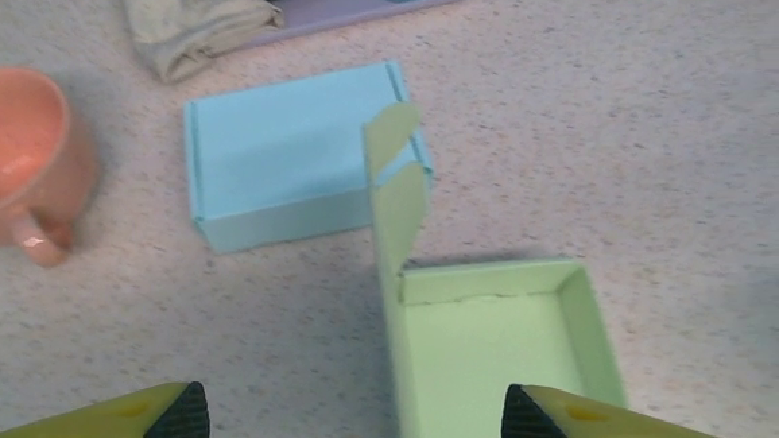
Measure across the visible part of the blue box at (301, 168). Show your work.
True size ≈ 11.1 cm
Edge pixels: (285, 82), (314, 234)
Apparent size = √((314 - 285)² + (234 - 82)²) = 155 px
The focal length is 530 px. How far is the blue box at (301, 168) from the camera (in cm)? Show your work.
Distance = focal length × true size / apparent size = 530 × 11.1 / 155 = 38.0 cm
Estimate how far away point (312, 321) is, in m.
0.332
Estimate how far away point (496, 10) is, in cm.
45.3
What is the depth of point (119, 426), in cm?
7.2
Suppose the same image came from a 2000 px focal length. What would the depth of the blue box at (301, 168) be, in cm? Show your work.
Distance = focal length × true size / apparent size = 2000 × 11.1 / 155 = 143.2 cm
